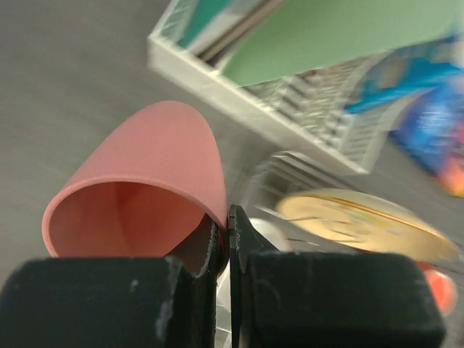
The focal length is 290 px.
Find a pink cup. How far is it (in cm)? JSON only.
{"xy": [160, 167], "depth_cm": 10.9}
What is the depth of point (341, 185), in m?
0.47
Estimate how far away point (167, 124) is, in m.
0.14
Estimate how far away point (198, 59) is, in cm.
33.1
